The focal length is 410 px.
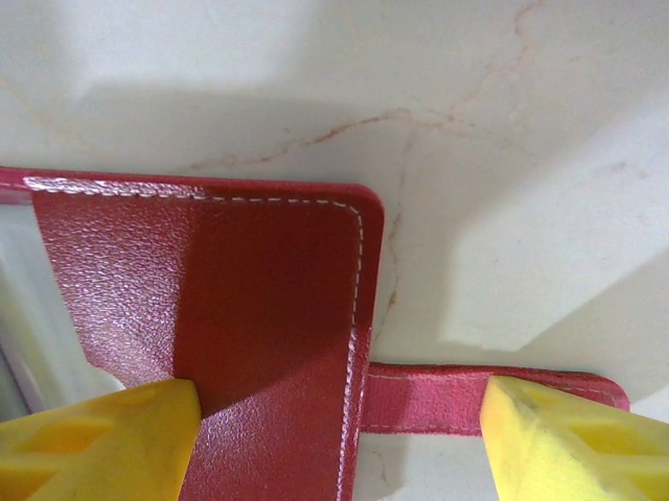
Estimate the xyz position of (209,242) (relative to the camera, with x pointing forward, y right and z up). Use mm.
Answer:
(70, -21, 1)

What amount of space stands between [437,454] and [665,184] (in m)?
0.08

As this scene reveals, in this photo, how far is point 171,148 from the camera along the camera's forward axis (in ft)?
0.21

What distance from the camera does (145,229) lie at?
70 mm

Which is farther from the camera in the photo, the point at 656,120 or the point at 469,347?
the point at 469,347

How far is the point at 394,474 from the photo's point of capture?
0.11 m

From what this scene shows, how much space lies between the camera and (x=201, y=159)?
66mm

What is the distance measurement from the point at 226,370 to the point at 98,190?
0.136 feet

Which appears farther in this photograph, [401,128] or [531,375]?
[531,375]

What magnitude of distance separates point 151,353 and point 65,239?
2.7 cm

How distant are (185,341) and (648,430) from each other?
8.2 centimetres

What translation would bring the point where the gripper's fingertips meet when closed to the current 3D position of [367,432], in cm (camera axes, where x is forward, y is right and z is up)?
(0.4, 0.7, -1.0)

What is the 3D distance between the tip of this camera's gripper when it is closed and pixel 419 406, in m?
0.02

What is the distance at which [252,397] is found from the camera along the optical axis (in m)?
0.09

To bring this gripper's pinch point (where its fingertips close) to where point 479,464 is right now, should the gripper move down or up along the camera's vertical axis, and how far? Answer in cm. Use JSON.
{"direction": "down", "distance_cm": 2.1}

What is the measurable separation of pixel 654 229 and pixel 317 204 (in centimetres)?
5.9

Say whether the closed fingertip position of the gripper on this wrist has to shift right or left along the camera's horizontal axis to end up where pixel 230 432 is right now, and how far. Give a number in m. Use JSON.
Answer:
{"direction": "left", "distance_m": 0.024}

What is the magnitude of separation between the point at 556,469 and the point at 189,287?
68mm

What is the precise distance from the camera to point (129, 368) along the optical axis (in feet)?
0.28

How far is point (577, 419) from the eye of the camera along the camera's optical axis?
7.0 cm

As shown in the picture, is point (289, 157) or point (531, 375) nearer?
point (289, 157)

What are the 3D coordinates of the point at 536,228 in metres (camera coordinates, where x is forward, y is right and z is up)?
(0.071, 0.036, 0.004)

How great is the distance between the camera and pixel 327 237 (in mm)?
69

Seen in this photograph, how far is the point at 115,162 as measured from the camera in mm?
67

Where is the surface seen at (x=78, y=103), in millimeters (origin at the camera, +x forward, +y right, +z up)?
(62, -39, 23)
